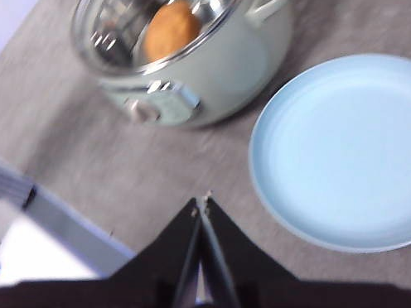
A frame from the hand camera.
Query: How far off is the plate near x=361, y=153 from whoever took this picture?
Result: The depth is 0.368 metres.
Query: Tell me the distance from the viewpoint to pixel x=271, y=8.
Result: Approximately 0.345 metres.
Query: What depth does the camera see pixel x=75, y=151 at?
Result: It's about 0.567 metres away.
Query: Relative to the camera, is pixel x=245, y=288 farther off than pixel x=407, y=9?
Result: no
